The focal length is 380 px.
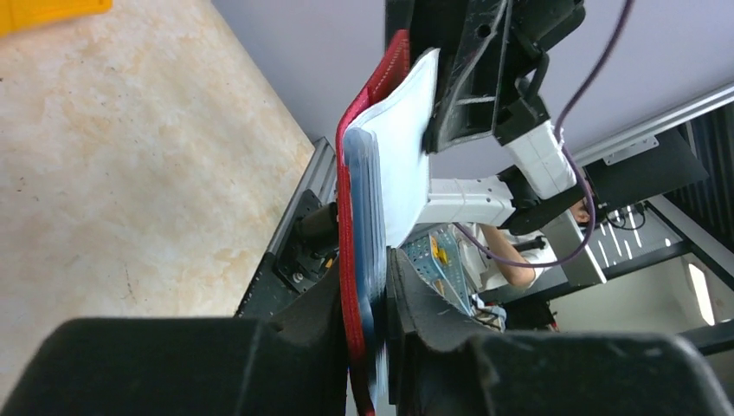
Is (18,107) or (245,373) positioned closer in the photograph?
(245,373)

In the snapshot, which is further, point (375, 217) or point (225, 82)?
point (225, 82)

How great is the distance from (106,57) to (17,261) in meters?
0.230

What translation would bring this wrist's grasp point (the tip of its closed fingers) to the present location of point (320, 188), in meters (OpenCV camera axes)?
(-0.094, -0.054, 0.525)

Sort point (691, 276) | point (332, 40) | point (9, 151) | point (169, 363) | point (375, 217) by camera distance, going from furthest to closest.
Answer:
point (691, 276) > point (332, 40) > point (9, 151) > point (375, 217) > point (169, 363)

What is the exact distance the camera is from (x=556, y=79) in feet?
2.283

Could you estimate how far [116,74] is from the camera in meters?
0.369

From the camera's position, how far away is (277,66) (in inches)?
28.19

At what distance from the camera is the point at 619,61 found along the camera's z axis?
675mm

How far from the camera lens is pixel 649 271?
415.7 centimetres

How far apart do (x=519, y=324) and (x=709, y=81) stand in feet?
15.505

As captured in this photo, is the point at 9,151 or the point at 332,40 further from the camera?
the point at 332,40

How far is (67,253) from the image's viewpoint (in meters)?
0.261

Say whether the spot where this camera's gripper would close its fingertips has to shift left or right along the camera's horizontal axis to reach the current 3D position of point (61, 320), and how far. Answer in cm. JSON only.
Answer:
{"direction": "left", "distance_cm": 20.3}

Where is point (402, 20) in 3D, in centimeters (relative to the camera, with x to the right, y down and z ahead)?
(1.9, -11.7, 23.3)

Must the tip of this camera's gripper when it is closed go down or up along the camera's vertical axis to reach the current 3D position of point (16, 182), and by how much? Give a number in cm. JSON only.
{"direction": "up", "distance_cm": 3.7}

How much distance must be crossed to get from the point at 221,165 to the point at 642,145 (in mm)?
895

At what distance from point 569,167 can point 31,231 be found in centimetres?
55.6

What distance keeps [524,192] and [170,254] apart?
1.523ft

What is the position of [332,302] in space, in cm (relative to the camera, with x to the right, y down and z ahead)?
(-1.0, 2.4, 9.6)

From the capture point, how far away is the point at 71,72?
0.324 m

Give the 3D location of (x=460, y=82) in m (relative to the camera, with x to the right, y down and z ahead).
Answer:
(0.049, -0.071, 0.212)

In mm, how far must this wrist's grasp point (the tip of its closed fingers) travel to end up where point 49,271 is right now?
238

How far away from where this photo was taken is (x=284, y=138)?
2.082ft

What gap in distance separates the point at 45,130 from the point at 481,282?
56.25 inches

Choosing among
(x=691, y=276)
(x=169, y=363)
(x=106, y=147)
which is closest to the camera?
(x=169, y=363)

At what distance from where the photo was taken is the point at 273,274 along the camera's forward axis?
455mm
